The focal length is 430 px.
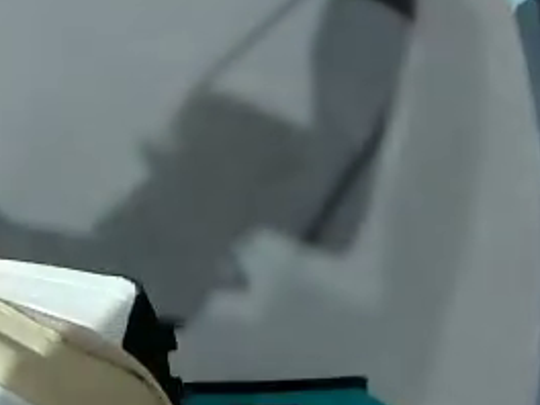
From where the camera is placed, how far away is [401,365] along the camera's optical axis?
407 mm

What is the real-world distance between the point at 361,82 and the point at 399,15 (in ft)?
0.392

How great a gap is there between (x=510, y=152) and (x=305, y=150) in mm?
280

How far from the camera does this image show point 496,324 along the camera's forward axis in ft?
1.465

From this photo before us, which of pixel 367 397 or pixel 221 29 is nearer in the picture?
pixel 367 397

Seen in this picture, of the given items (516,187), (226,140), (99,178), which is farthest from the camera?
(516,187)

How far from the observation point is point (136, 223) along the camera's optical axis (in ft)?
1.182

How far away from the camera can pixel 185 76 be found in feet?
1.281

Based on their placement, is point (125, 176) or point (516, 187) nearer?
point (125, 176)

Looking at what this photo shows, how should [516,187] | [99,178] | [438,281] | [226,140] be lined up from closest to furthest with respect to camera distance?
[99,178] → [226,140] → [438,281] → [516,187]

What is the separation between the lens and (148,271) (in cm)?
35.7

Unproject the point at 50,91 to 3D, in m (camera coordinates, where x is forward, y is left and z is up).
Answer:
(0.356, 0.199, 0.110)

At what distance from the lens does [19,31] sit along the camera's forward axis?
355 mm

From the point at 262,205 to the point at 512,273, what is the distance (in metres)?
0.319

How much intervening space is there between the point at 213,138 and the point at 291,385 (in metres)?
0.239

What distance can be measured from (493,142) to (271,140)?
0.284 meters

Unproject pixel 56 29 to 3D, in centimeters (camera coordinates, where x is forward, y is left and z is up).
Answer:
(36.5, 20.1, 17.7)

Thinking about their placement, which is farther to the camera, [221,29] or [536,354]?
[536,354]

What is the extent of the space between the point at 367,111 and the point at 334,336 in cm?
22.6

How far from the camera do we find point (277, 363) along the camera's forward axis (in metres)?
0.375

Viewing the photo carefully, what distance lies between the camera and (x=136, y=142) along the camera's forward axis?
370 mm

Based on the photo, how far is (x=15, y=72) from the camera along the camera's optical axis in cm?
35.0

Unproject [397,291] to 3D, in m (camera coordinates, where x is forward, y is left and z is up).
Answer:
(0.416, -0.130, -0.086)
